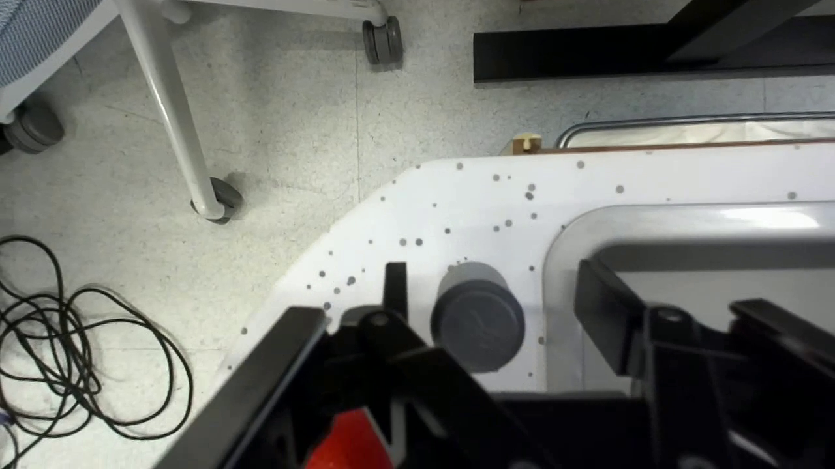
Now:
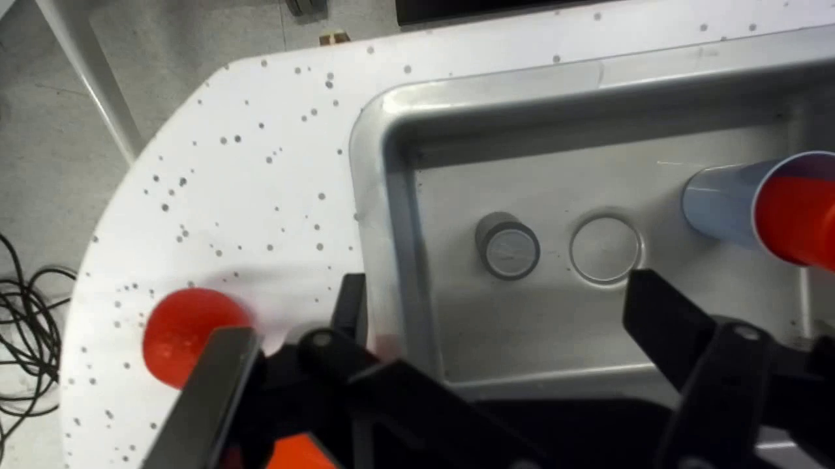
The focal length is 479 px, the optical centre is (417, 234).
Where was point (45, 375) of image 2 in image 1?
[71, 396]
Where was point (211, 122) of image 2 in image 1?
[392, 221]
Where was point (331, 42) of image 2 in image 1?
[528, 147]
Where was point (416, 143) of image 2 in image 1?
hidden
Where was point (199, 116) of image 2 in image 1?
[381, 214]
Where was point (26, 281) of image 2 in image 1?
[66, 298]
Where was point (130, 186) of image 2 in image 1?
[292, 279]
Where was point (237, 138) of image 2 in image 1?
[419, 241]
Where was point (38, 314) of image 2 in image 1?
[73, 333]
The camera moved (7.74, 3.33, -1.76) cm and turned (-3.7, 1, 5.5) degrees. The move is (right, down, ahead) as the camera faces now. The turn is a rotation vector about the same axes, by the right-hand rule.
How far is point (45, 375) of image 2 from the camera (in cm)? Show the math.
Same point in image 1: (71, 396)
Lens distortion: small
Without the rotation = (71, 396) rotated by (3.7, -1, -5.5) degrees = (81, 396)
Shift in x = 81 − 45 = 36 px
Pixels from centre = 81 − 417 = -336 px
Depth = (focal length × move right − pixels from centre × move ahead) ÷ shift = (479 × 7.74 − (-336) × (-1.76)) ÷ 36 = (3707.46 − 591.36) ÷ 36 = 3116.1 ÷ 36 = 86.6 cm
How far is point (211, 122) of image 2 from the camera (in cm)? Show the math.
Same point in image 1: (392, 221)
Lens distortion: small
Without the rotation = (392, 221) rotated by (3.7, -1, -5.5) degrees = (381, 193)
Shift in x = 381 − 211 = 170 px
Pixels from centre = 381 − 417 = -36 px
Depth = (focal length × move right − pixels from centre × move ahead) ÷ shift = (479 × 7.74 − (-36) × (-1.76)) ÷ 170 = (3707.46 − 63.36) ÷ 170 = 3644.1 ÷ 170 = 21.4 cm
